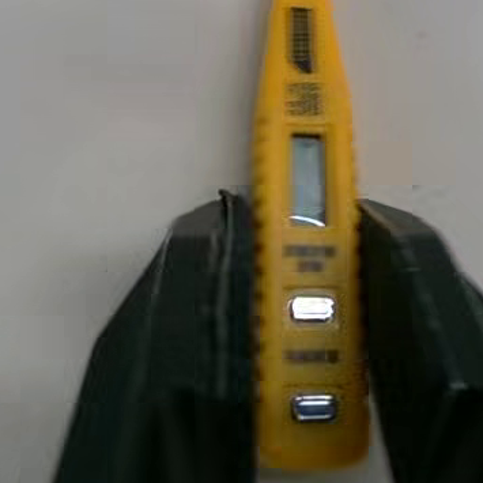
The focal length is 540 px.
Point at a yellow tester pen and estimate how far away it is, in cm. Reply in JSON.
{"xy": [313, 411], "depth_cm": 7.8}
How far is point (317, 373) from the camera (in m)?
0.08
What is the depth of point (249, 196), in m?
0.09
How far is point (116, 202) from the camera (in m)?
0.10
